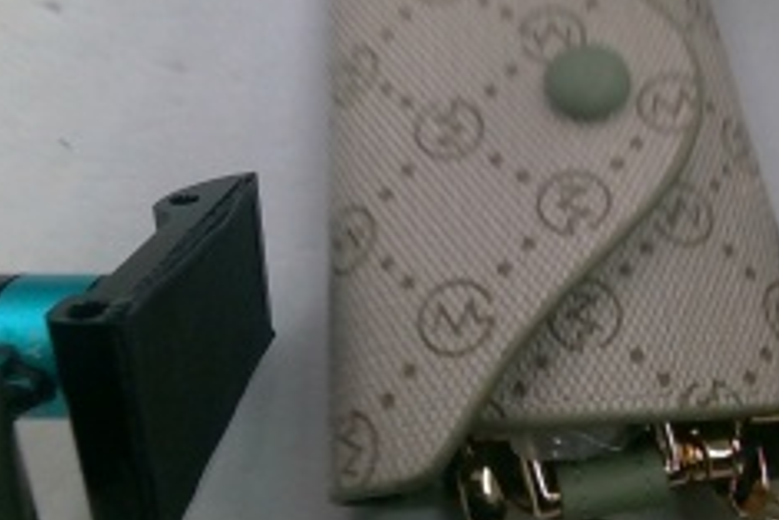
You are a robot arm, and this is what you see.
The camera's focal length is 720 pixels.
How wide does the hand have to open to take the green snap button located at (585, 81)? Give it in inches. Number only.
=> 0.5
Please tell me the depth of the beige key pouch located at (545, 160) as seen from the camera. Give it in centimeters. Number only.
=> 10.5
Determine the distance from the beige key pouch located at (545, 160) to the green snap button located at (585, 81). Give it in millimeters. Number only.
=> 14
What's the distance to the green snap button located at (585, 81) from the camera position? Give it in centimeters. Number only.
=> 10.9
